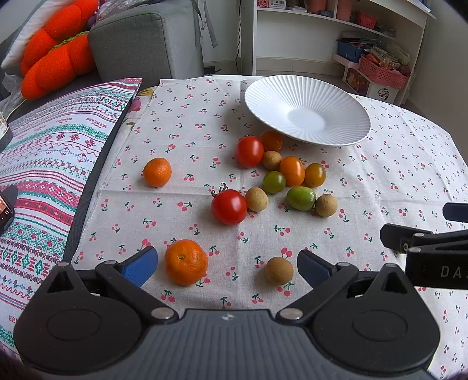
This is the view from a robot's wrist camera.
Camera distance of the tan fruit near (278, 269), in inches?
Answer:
Around 7.5 in.
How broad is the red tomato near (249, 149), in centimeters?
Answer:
Around 3.5 cm.
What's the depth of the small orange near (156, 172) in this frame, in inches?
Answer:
Around 10.1 in.
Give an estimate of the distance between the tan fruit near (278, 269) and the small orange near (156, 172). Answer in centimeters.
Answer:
Around 17.9 cm.
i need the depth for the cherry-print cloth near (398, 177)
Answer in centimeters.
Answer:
Around 27.2 cm.
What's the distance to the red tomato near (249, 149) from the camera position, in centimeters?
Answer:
Around 26.7 cm.
